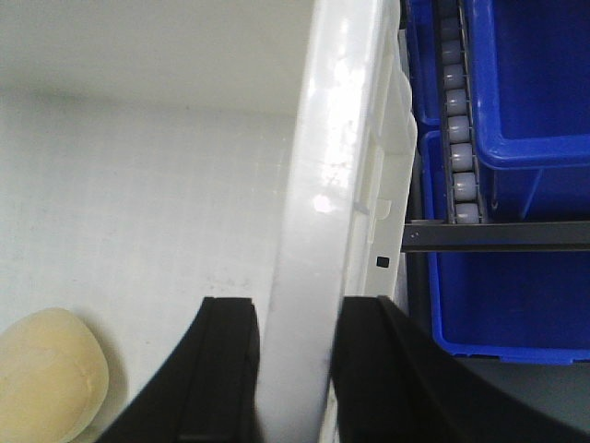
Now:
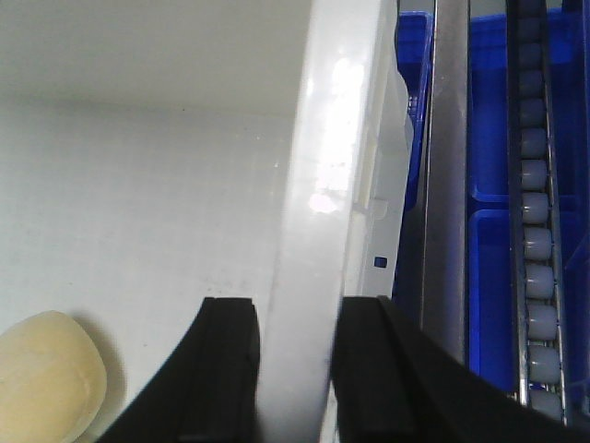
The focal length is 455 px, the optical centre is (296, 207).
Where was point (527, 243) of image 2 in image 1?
[450, 102]
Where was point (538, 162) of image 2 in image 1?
[455, 43]
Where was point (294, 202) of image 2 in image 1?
moved
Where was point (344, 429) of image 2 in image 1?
on the gripper
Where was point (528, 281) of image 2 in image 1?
[452, 129]
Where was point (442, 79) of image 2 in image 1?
out of view
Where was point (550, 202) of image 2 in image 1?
[466, 71]
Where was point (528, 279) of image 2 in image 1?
[452, 127]
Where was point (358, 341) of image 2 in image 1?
on the gripper
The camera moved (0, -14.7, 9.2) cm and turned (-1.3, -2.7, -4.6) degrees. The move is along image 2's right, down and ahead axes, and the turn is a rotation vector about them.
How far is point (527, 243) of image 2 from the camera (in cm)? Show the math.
Match in image 1: (450, 102)
Lens distortion: small
With the camera's turn undone = (450, 102) rotated by (1.3, 2.7, 4.6) degrees = (484, 103)
Parallax in y = 103 - 243 = -140 px
Pixels from centre = 103 - 207 = -104 px
Depth = (focal length · move down - pixels from centre · move ahead) / parallax = (455 · (-14.7) - (-104) · 9.2) / (-140) = (-6688.5 - (-956.8)) / (-140) = -5731.7 / (-140) = 40.9 cm
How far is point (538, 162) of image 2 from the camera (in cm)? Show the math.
Match in image 1: (455, 43)
Lens distortion: small
With the camera's turn undone = (455, 43) rotated by (1.3, 2.7, 4.6) degrees = (494, 43)
Parallax in y = 43 - 162 = -119 px
Pixels from centre = 43 - 207 = -164 px
Depth = (focal length · move down - pixels from centre · move ahead) / parallax = (455 · (-14.7) - (-164) · 9.2) / (-119) = (-6688.5 - (-1508.8)) / (-119) = -5179.7 / (-119) = 43.5 cm
